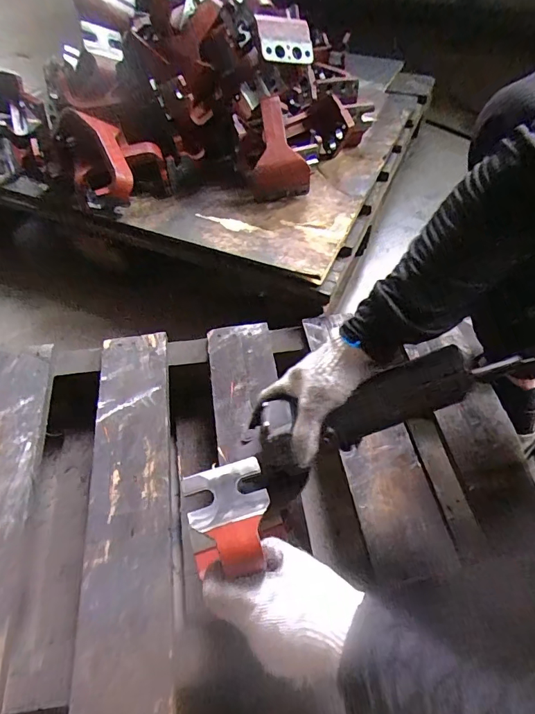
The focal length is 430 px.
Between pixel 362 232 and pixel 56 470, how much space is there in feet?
2.168

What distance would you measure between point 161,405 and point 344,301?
476 mm

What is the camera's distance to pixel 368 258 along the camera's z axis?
37.69 inches

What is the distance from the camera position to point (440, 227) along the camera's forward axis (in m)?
0.385

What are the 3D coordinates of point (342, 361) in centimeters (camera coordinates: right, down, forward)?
(7.3, 0.4, 42.0)

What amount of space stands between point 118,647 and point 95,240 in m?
0.697

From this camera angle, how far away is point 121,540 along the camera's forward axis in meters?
0.517

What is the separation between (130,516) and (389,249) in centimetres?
75.4

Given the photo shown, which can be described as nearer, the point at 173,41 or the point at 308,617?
the point at 308,617

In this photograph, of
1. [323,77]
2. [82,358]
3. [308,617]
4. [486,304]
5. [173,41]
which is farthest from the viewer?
[323,77]

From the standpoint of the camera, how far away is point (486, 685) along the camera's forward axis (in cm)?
26.7

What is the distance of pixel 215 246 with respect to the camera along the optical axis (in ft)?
2.480

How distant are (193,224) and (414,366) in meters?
0.501

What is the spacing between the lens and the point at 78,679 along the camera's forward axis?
0.428 meters

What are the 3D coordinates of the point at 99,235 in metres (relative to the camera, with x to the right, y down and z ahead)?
(-0.324, -0.234, 0.836)

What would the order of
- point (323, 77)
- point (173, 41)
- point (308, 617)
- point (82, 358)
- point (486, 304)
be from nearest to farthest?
point (308, 617)
point (486, 304)
point (82, 358)
point (173, 41)
point (323, 77)

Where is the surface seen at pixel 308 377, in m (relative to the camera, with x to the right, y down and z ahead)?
(0.042, 0.021, 0.437)

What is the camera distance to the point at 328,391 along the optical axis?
42.3 cm

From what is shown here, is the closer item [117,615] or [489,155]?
[489,155]

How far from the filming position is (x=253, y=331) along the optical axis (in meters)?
0.696

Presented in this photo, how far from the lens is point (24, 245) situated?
98.8cm

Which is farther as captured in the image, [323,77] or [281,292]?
[323,77]

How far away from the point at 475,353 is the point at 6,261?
3.507ft
